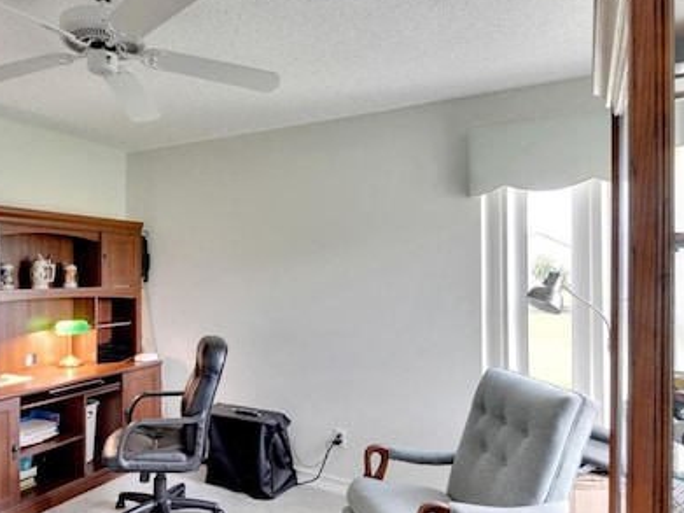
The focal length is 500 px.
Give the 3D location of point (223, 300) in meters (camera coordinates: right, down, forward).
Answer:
(-0.90, 0.33, 3.64)

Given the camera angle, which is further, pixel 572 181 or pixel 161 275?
pixel 161 275

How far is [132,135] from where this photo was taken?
3573 millimetres

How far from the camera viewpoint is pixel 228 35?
6.81 ft

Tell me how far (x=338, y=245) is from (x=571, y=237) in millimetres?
1315

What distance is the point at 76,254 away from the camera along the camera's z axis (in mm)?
3490

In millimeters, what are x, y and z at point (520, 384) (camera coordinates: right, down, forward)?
(739, 544, 2193)

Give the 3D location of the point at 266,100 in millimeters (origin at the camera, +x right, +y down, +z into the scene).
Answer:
(-455, -909, 2930)

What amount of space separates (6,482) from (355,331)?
2.18m

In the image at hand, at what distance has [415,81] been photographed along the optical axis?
8.91ft

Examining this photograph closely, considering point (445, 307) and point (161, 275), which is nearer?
point (445, 307)

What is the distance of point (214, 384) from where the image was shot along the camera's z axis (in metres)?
2.63

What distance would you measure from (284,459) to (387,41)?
2.50 m

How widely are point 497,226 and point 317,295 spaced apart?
1.18 metres

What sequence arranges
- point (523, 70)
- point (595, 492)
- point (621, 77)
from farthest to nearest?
point (523, 70)
point (595, 492)
point (621, 77)

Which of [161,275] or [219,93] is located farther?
[161,275]

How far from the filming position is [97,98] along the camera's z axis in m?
2.77

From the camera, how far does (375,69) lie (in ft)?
8.30

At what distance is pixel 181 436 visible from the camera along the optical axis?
2.74 metres

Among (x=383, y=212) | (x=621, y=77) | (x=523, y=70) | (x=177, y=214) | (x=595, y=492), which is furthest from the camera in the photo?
(x=177, y=214)

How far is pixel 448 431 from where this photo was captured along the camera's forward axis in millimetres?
2944

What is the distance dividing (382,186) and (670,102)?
7.62 ft

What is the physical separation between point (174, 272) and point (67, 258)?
79 cm
